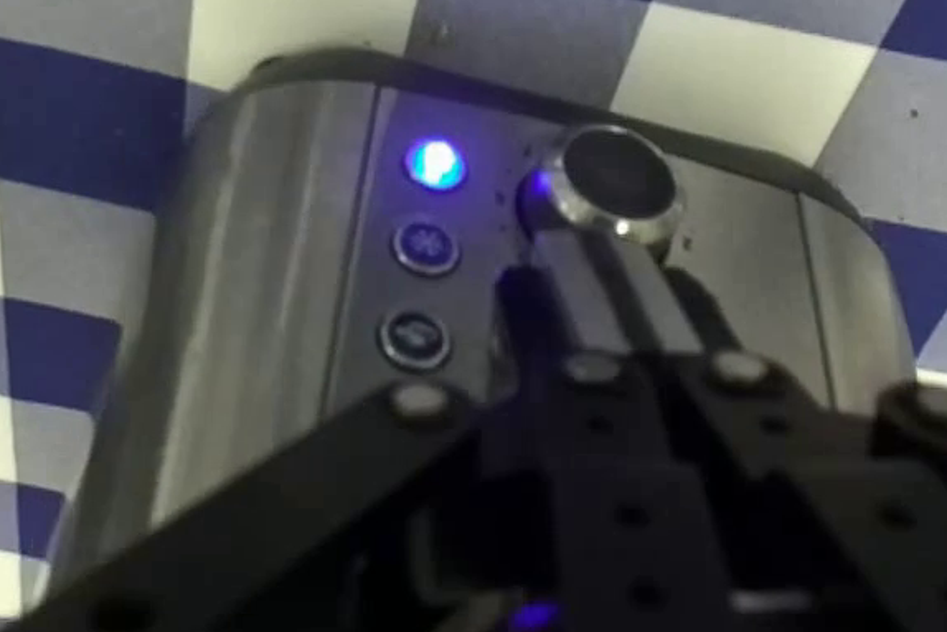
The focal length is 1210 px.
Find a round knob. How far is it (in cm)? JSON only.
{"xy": [601, 180], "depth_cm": 20.1}
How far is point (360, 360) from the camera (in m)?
0.185
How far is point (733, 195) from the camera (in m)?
0.224
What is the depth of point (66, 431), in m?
0.346
